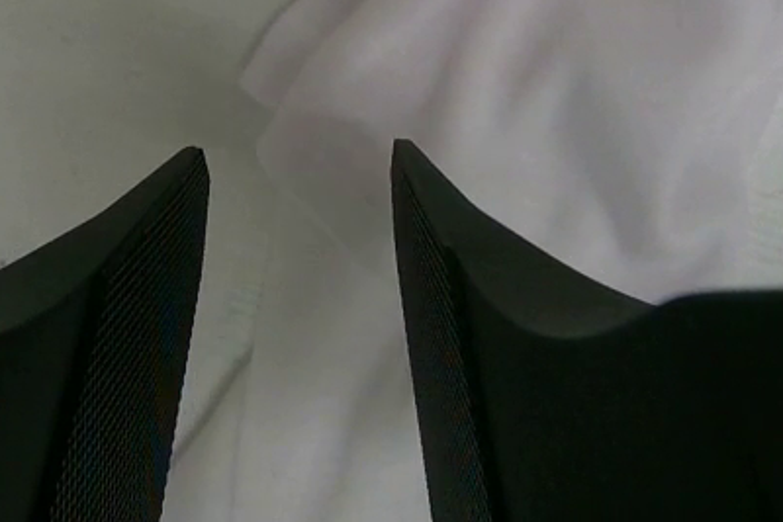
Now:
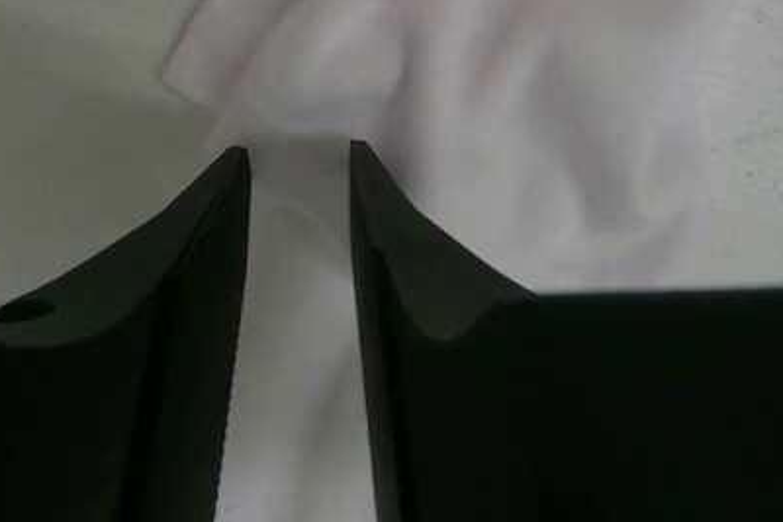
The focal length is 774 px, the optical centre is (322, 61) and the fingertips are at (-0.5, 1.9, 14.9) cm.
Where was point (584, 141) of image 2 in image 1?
[610, 165]
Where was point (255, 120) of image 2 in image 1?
[300, 122]
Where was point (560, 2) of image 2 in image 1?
[593, 31]
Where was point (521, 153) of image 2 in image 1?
[548, 171]
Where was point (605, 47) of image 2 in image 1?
[634, 76]
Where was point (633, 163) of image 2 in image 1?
[655, 191]
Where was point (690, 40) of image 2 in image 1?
[719, 75]
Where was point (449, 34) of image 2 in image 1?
[484, 54]
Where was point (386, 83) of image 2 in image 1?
[419, 97]
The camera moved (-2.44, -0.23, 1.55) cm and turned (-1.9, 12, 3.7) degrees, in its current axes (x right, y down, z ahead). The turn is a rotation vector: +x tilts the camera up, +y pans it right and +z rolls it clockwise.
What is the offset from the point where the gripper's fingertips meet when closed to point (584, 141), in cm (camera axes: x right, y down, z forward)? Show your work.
Match in image 1: (610, 165)
Lens distortion: small
Corrected for the turn = (610, 165) rotated by (1.9, -12, -3.7) degrees = (441, 121)
Parallax in x = 441 - 584 = -143 px
Pixels from centre = 441 - 322 = 119 px
Depth = (focal length * move right - pixels from centre * move ahead) / parallax = (774 * (-2.44) - 119 * 1.55) / (-143) = (-1888.56 - 184.45) / (-143) = -2073.01 / (-143) = 14.5 cm
Right of the camera = (x - centre x) * depth / focal length = (584 - 322) * 14.5 / 774 = 4.9 cm
Down from the camera = (y - centre y) * depth / focal length = (141 - 61) * 14.5 / 774 = 1.5 cm
Offset = (right, down, depth) - fingertips = (4.9, 1.5, 14.5) - (-0.5, 1.9, 14.9) = (5.4, -0.4, -0.4) cm
Between the fingers? no
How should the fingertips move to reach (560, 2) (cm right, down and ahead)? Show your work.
Match in image 1: (593, 31)
Lens distortion: small
Corrected for the turn = (593, 31) rotated by (1.9, -12, -3.7) degrees = (418, -4)
Parallax in x = 418 - 560 = -142 px
Pixels from centre = 418 - 322 = 96 px
Depth = (focal length * move right - pixels from centre * move ahead) / parallax = (774 * (-2.44) - 96 * 1.55) / (-142) = (-1888.56 - 148.8) / (-142) = -2037.36 / (-142) = 14.3 cm
Right of the camera = (x - centre x) * depth / focal length = (560 - 322) * 14.3 / 774 = 4.4 cm
Down from the camera = (y - centre y) * depth / focal length = (2 - 61) * 14.3 / 774 = -1.1 cm
Offset = (right, down, depth) - fingertips = (4.4, -1.1, 14.3) - (-0.5, 1.9, 14.9) = (4.9, -3.0, -0.6) cm
Between the fingers? no
